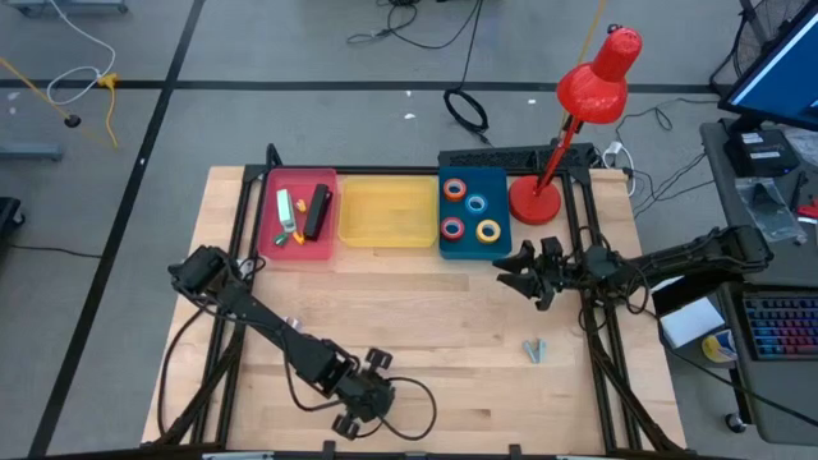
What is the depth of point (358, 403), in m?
0.676
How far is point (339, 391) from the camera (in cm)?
71.3
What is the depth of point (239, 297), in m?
0.643
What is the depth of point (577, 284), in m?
0.857
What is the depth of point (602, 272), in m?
0.779
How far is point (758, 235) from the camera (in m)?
0.756
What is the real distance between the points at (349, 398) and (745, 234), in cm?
78.9
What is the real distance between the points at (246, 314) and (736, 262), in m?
0.871
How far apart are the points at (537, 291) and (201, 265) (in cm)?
62.8
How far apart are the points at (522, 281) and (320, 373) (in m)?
0.438
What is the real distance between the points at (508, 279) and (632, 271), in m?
0.256
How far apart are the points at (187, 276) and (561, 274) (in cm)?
70.5
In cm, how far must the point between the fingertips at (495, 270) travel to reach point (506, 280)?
3.6
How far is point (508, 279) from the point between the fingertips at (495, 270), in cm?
3.7
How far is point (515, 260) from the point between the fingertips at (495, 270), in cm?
5.5
